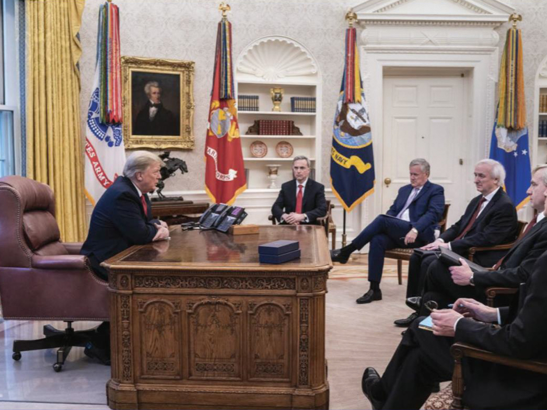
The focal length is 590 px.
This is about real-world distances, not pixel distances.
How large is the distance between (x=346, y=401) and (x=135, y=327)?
1.12 meters

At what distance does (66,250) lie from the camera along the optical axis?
3984mm

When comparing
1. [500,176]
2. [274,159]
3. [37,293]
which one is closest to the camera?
[37,293]

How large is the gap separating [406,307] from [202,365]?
2395 millimetres

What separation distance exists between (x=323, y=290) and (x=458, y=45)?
5162 millimetres

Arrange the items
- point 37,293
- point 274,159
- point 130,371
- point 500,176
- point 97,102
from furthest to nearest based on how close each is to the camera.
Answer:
point 274,159 > point 97,102 > point 500,176 > point 37,293 > point 130,371

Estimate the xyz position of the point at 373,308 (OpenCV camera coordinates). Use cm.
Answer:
(81, 84, 478)

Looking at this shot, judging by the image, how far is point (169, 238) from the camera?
373 centimetres

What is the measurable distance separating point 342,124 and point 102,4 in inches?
113

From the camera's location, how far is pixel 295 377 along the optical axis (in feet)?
9.22

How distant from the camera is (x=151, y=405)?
288 centimetres

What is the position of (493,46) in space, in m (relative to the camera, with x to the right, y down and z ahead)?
(2.61, -1.88, 6.98)

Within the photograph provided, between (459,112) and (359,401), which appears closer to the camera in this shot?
(359,401)

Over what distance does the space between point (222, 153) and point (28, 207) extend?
3188 mm

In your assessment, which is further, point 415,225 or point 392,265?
point 392,265

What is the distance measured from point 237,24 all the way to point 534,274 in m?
5.63

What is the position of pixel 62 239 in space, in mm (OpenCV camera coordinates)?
(-2093, 343, 5895)

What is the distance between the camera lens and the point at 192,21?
6.70 metres

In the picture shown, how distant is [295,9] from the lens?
695cm

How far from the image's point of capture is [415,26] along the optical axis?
6.94 metres

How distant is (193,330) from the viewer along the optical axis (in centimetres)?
284

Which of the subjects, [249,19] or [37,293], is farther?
[249,19]

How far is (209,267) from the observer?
9.08ft
